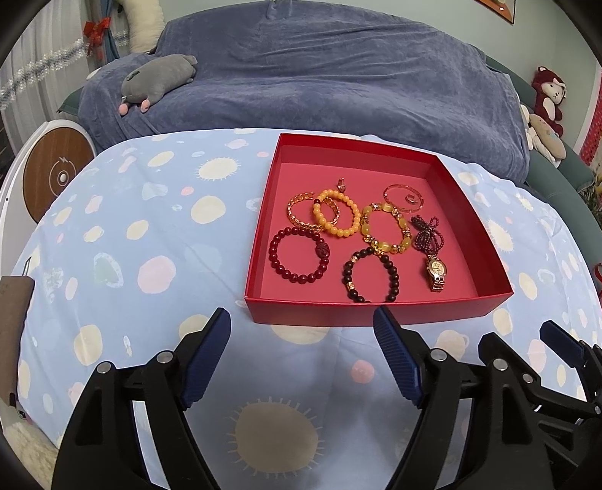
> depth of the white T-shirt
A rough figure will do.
There isn't a white T-shirt in this view.
> Where in the image do you see a grey plush toy, and how far from the camera (in centimetres)?
column 159, row 76, 70cm
> Distance from camera: which is greater, the surface at column 231, row 316 or the surface at column 477, row 208?
The more distant is the surface at column 477, row 208.
> Is there a gold watch in this image? Answer yes or no.
yes
